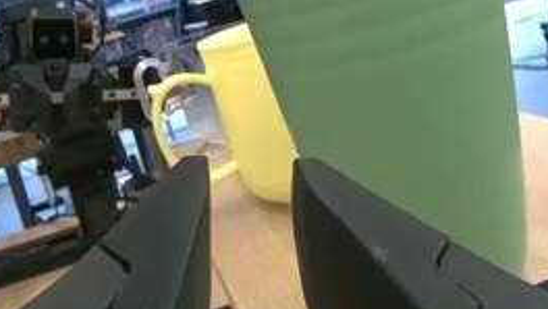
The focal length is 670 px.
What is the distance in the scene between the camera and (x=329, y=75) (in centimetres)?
19.5

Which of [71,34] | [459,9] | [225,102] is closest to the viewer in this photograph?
[459,9]

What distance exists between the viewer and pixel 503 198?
21.9 centimetres

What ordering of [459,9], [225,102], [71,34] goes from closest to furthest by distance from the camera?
[459,9], [225,102], [71,34]

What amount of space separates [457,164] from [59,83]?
441mm

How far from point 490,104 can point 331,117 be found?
0.154 ft

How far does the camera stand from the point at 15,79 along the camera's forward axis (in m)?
0.56

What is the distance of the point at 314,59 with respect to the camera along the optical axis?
0.638 ft

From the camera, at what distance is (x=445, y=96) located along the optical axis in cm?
19.7

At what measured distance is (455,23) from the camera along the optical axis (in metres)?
0.19

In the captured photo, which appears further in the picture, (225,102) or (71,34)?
(71,34)

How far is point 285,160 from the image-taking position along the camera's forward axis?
1.095 ft

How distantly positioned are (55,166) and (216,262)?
479mm

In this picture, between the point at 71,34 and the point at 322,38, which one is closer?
the point at 322,38

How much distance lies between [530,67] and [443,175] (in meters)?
4.44

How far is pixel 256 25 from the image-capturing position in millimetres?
205

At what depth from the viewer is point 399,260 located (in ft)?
0.25

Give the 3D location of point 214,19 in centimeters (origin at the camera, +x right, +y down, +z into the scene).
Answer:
(-39.3, -89.0, 437.1)

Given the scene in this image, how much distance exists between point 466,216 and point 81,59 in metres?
0.46

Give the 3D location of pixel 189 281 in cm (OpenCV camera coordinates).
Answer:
(-0.9, 1.3, 7.0)

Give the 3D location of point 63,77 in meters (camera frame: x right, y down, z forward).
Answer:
(-0.184, -0.067, 0.573)

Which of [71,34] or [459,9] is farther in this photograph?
[71,34]

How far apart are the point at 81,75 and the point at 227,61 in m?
0.29
